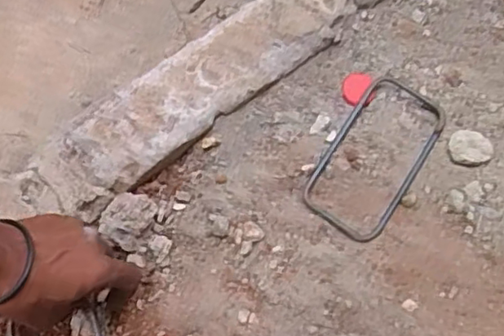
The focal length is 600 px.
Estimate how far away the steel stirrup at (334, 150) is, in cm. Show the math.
Edge pixels: (418, 91), (330, 226)
Physical size ≈ 14.2 cm
Size in the image = √((418 - 330)² + (226 - 91)²) = 161 px
Distance = focal length × physical size / size in the image = 600 × 14.2 / 161 = 52.9 cm
